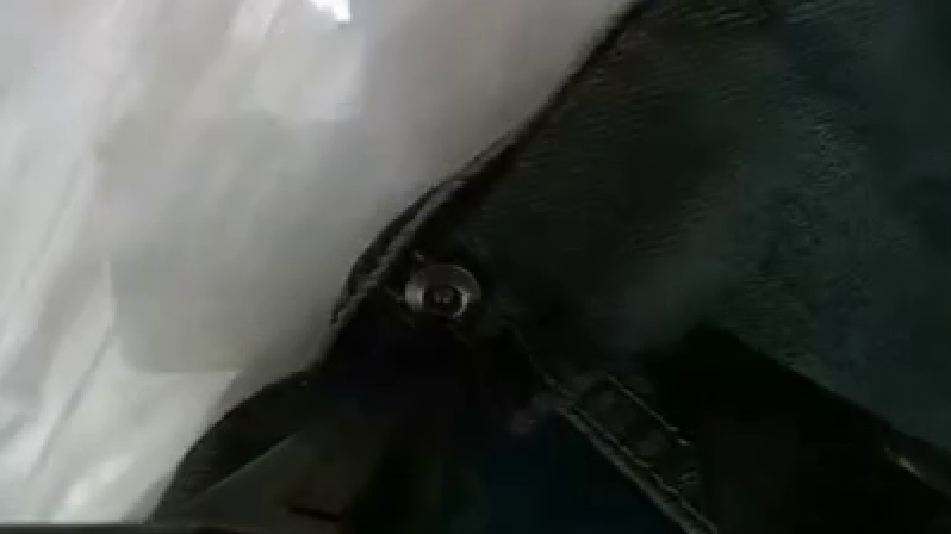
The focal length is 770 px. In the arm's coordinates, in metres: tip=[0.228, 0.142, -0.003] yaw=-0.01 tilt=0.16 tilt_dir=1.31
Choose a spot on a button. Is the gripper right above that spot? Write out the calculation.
Button: pixel (439, 296)
Spot straight below the gripper: (568, 369)
Error right in the picture ≈ -0.018 m
Error up in the picture ≈ 0.011 m
Picture right, in the arm's axes = (cos(yaw), sin(yaw)) = (cos(-0.01), sin(-0.01)) = (1.000, -0.010)
Picture up, in the arm's axes = (-sin(yaw), cos(yaw)) = (0.010, 1.000)
Move = error right · picture right + error up · picture up = -0.018 · (1.000, -0.010) + 0.011 · (0.010, 1.000) = (-0.018, 0.011) m
Target = tip + move = (0.228, 0.142) + (-0.018, 0.011) = (0.210, 0.153) m
Distance to move = √((-0.018)² + 0.011²) = 0.021 m
Lined up (within 0.02 m)? 0.021 ≥ 0.02, so no
